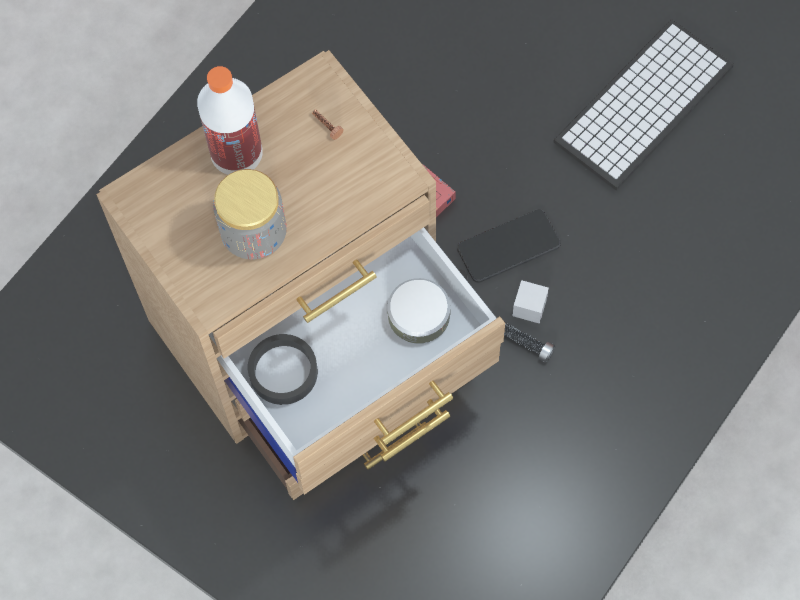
[INFO] the block at <530, 301> camera range: 2.54 meters
[INFO] measured distance the can at <418, 310> to the bolt at <334, 130>: 0.27 meters
[INFO] greater camera distance (the bolt at <334, 130>, pixel <627, 322>): pixel <627, 322>
[INFO] true distance the block at <530, 301> to pixel <514, 245>: 0.12 meters
[INFO] range to pixel <470, 212>: 2.65 meters
[INFO] the can at <418, 310> z-depth: 2.25 meters
